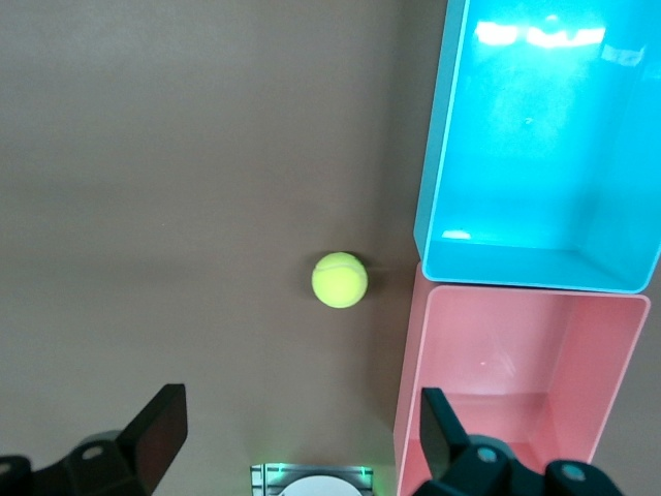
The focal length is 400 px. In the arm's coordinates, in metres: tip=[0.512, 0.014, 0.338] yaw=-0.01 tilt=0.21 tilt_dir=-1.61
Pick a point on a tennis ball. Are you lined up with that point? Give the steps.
Tennis ball: at (338, 274)
Going straight down, the gripper lands at: (322, 208)
Error right in the picture ≈ 0.018 m
Error up in the picture ≈ -0.069 m
Picture right, in the arm's axes = (cos(yaw), sin(yaw)) = (cos(-0.01), sin(-0.01)) = (1.000, -0.010)
Picture up, in the arm's axes = (-sin(yaw), cos(yaw)) = (0.010, 1.000)
Move = error right × picture right + error up × picture up = 0.018 × (1.000, -0.010) + (-0.069) × (0.010, 1.000) = (0.017, -0.069) m
Goal = tip + move = (0.512, 0.014) + (0.017, -0.069) = (0.529, -0.055) m
Distance to move = √(0.017² + (-0.069)²) = 0.071 m
Lined up (within 0.02 m)? 0.071 ≥ 0.02, so no
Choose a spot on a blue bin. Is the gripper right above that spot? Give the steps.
Blue bin: at (540, 190)
Going straight down, the gripper lands at: (322, 208)
Error right in the picture ≈ 0.265 m
Error up in the picture ≈ 0.019 m
Picture right, in the arm's axes = (cos(yaw), sin(yaw)) = (cos(-0.01), sin(-0.01)) = (1.000, -0.010)
Picture up, in the arm's axes = (-sin(yaw), cos(yaw)) = (0.010, 1.000)
Move = error right × picture right + error up × picture up = 0.265 × (1.000, -0.010) + 0.019 × (0.010, 1.000) = (0.265, 0.016) m
Goal = tip + move = (0.512, 0.014) + (0.265, 0.016) = (0.777, 0.030) m
Distance to move = √(0.265² + 0.016²) = 0.265 m
Lined up (within 0.02 m)? 0.265 ≥ 0.02, so no
